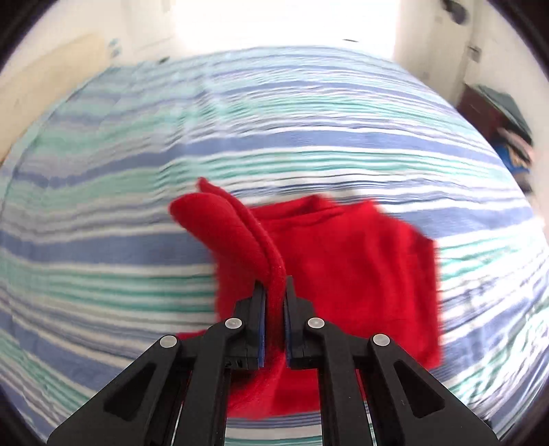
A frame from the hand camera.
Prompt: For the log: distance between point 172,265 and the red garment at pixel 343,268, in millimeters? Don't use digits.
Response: two hundred fifteen millimetres

